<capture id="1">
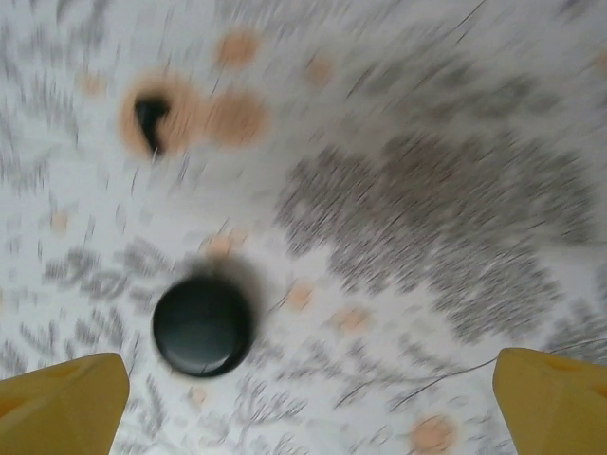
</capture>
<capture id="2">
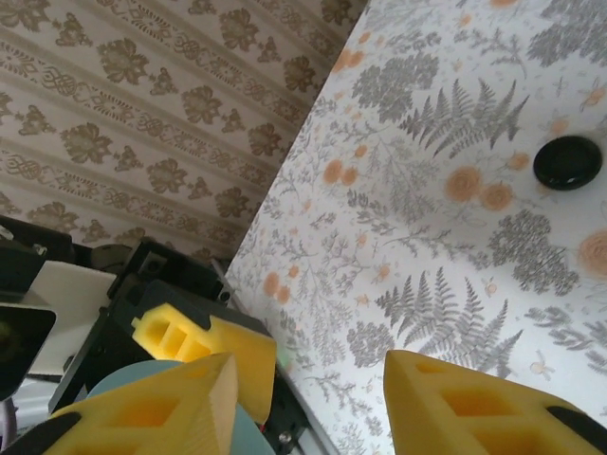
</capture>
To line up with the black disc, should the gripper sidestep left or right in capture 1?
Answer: Left.
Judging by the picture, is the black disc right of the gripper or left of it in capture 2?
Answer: Right.
